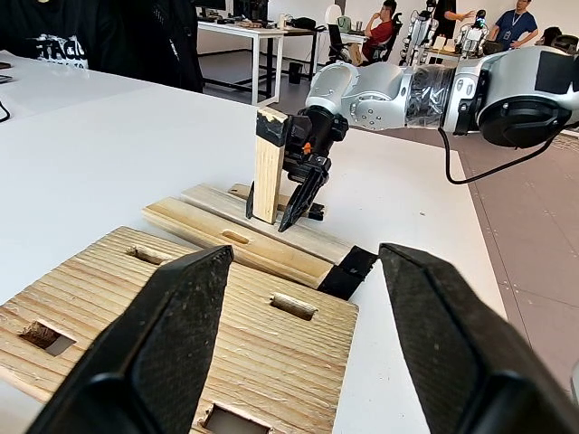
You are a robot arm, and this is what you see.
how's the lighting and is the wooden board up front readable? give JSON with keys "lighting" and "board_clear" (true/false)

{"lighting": "bright", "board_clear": true}

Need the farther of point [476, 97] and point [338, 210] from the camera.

point [338, 210]

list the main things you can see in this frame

slotted wooden board, wooden bars, silver robot arm, black gripper fingers, white table, people and desks in back

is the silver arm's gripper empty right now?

No, it's holding a wooden piece.

